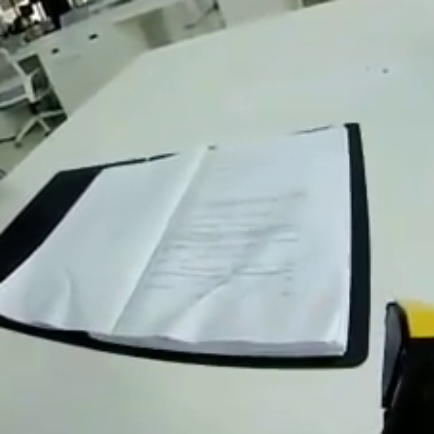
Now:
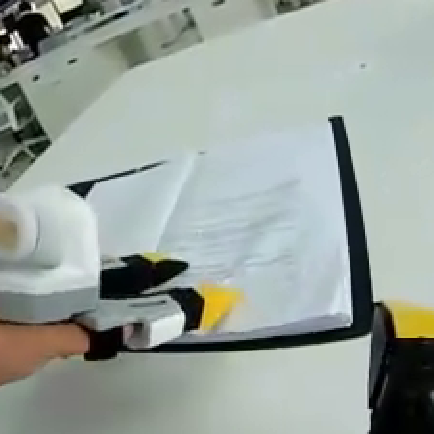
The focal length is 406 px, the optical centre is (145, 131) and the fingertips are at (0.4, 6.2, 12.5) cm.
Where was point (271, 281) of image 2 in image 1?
[268, 294]
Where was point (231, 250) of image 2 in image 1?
[231, 255]
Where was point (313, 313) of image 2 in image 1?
[308, 336]
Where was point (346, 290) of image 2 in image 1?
[343, 315]
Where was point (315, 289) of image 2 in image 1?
[312, 309]
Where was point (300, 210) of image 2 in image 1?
[305, 222]
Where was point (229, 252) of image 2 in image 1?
[229, 257]
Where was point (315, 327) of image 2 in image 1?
[308, 351]
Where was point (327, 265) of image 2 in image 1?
[326, 286]
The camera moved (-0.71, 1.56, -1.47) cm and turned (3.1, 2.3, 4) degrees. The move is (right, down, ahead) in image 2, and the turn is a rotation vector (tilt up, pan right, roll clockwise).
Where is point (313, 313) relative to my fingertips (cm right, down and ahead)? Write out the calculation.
In image 1: (308, 336)
Lens distortion: too large to triangulate
Depth ≈ 24.0 cm
Right of the camera ≈ 11.5 cm
Down from the camera ≈ 12.3 cm
Offset = (right, down, depth) - fingertips = (11.5, 12.3, 24.0) - (0.4, 6.2, 12.5) = (11.1, 6.1, 11.5) cm
Would the fingertips close on that exact spot? no
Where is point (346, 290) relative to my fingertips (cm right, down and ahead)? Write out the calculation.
In image 1: (343, 315)
Lens distortion: too large to triangulate
Depth ≈ 24.3 cm
Right of the camera ≈ 14.0 cm
Down from the camera ≈ 11.1 cm
Offset = (right, down, depth) - fingertips = (14.0, 11.1, 24.3) - (0.4, 6.2, 12.5) = (13.6, 4.9, 11.8) cm
Would the fingertips close on that exact spot? no
